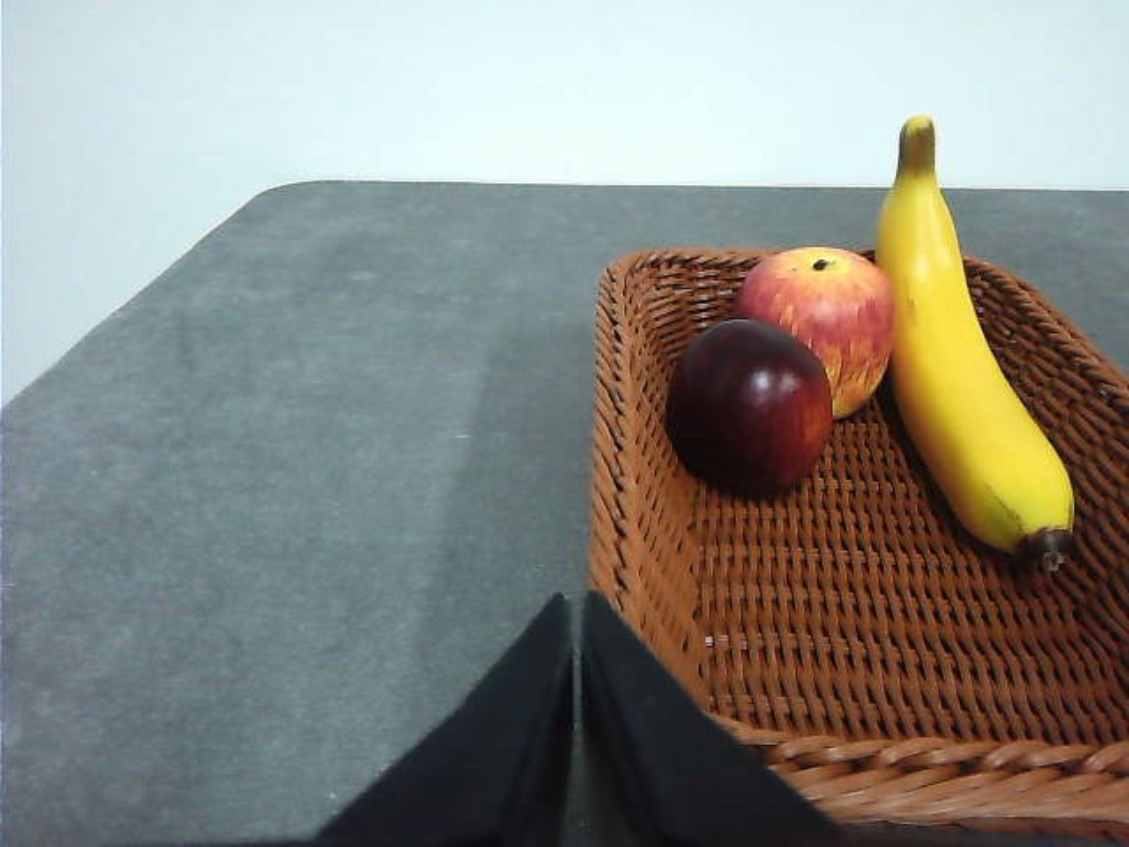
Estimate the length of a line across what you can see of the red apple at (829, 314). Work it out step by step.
Actual size ≈ 6.9 cm
Endpoints: (774, 255), (882, 371)
Size in the image = √((882 − 774)² + (371 − 255)²) = 158 px
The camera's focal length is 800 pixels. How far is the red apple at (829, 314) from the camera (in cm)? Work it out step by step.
Distance from the camera = focal length × actual size / size in the image = 800 × 6.9 / 158 = 34.9 cm
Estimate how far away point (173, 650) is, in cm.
26.3
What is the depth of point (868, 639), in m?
0.260
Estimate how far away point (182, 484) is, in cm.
33.7
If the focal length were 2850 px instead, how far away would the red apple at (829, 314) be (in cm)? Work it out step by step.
Distance from the camera = focal length × actual size / size in the image = 2850 × 6.9 / 158 = 124.5 cm
